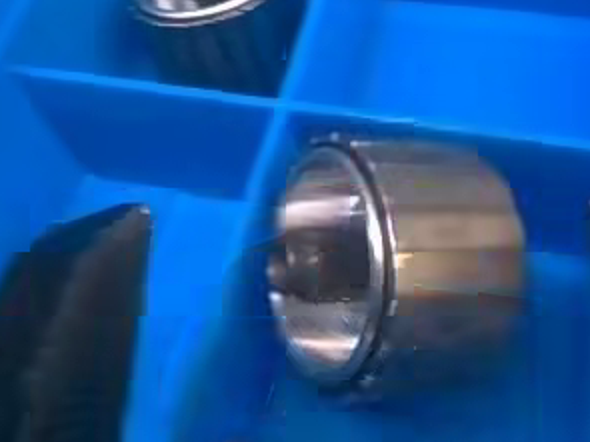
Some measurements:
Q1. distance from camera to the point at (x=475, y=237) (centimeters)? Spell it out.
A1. eleven centimetres

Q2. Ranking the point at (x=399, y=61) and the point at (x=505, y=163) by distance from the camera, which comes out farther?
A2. the point at (x=399, y=61)

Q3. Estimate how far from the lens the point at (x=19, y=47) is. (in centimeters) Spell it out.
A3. thirteen centimetres

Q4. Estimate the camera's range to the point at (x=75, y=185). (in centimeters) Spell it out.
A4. sixteen centimetres

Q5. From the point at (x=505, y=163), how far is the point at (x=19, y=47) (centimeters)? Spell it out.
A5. eight centimetres

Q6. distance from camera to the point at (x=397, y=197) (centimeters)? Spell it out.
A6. eleven centimetres

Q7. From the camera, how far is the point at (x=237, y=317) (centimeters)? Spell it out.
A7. twelve centimetres

